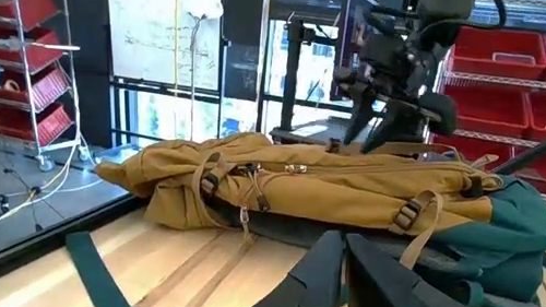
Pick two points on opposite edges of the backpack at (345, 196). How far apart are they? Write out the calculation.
Actual size ~ 49.2 cm
Endpoints: (152, 145), (545, 250)
Size in the image = sqrt((545 - 152)**2 + (250 - 145)**2) = 407 px
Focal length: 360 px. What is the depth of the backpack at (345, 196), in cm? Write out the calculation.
Distance = focal length * actual size / size in the image = 360 * 49.2 / 407 = 43.5 cm
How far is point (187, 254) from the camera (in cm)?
42.5
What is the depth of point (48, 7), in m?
2.996
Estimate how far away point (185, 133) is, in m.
3.363
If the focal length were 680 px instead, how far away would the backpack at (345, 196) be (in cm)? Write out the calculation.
Distance = focal length * actual size / size in the image = 680 * 49.2 / 407 = 82.2 cm
